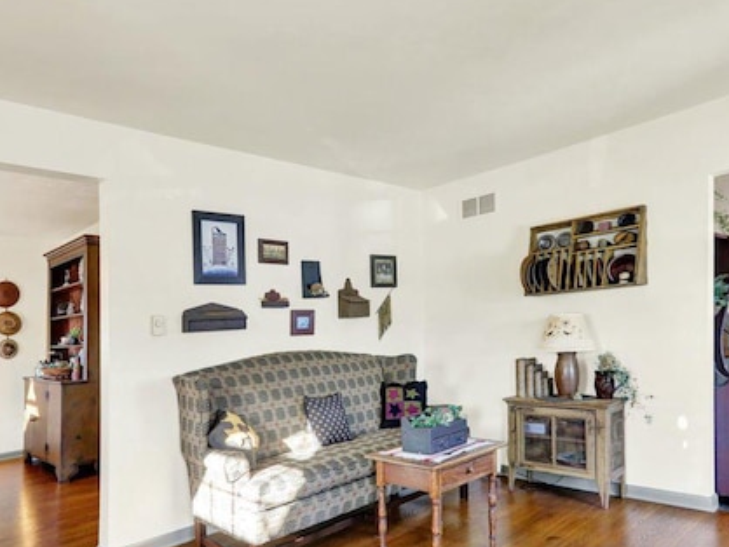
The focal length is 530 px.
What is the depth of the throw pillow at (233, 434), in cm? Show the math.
Endpoints: (208, 426), (260, 447)
True size ≈ 31.2 cm
Apparent size = √((260 − 208)² + (447 − 426)²) = 56 px
Distance from the camera = focal length × true size / apparent size = 530 × 31.2 / 56 = 295.3 cm
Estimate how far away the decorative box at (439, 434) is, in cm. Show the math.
Endpoints: (400, 438), (469, 435)
True size ≈ 37.9 cm
Apparent size = √((469 − 400)² + (438 − 435)²) = 69 px
Distance from the camera = focal length × true size / apparent size = 530 × 37.9 / 69 = 291.1 cm
